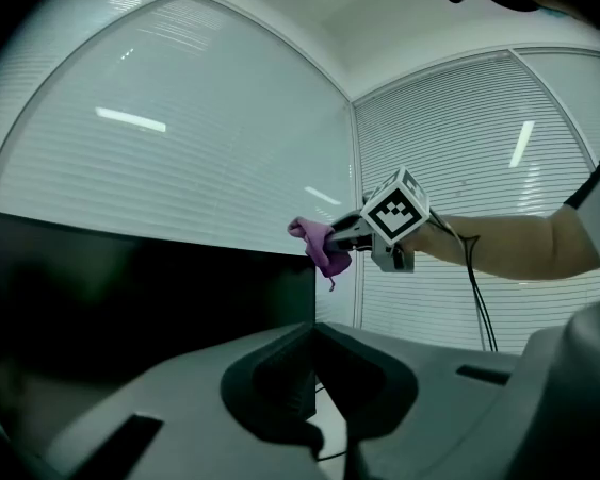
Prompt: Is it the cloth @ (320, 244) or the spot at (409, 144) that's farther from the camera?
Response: spot at (409, 144)

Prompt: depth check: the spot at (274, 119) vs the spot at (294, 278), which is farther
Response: spot at (274, 119)

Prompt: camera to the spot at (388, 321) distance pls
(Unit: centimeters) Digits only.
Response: 63.0

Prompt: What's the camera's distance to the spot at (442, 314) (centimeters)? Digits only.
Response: 46.8

